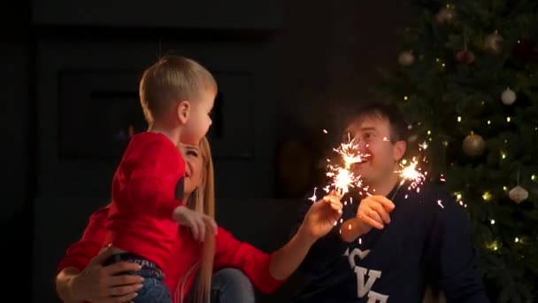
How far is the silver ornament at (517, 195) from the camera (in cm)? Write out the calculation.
Edges: (510, 188), (526, 199)
Real size ~ 6.0 cm
Apparent size = sqrt((526 - 510)**2 + (199 - 188)**2) = 19 px
Focal length ~ 890 px
Depth = focal length * real size / apparent size = 890 * 6.0 / 19 = 281.1 cm
